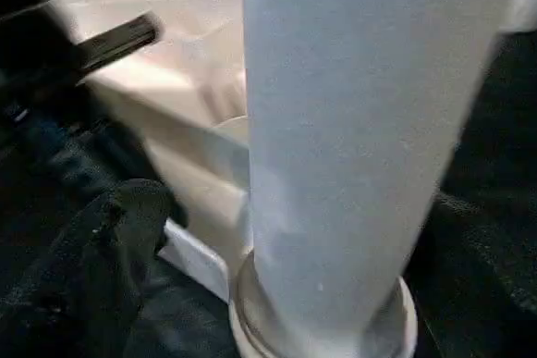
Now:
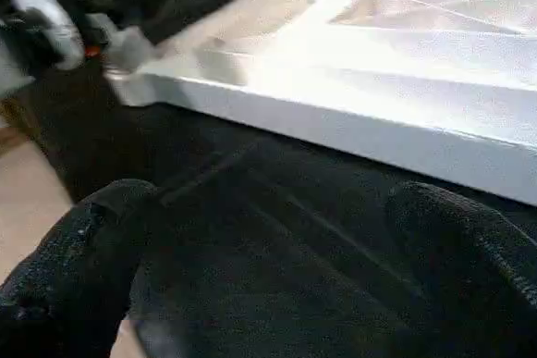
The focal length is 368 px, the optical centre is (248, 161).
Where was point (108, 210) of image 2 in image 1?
on the gripper
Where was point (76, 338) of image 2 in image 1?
on the gripper
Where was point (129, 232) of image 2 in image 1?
on the gripper
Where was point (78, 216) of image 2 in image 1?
on the gripper
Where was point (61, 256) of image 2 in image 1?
on the gripper
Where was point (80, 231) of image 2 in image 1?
on the gripper
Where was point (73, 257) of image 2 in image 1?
on the gripper
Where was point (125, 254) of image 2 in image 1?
on the gripper
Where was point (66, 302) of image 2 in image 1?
on the gripper
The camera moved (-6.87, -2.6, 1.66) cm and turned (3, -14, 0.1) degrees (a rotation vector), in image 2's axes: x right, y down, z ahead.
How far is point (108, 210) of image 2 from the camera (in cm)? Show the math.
Same point in image 1: it moves with the camera, so can't triangulate
Estimated depth ≈ 7.9 cm
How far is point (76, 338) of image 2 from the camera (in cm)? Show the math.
Same point in image 1: it moves with the camera, so can't triangulate
Estimated depth ≈ 6.4 cm
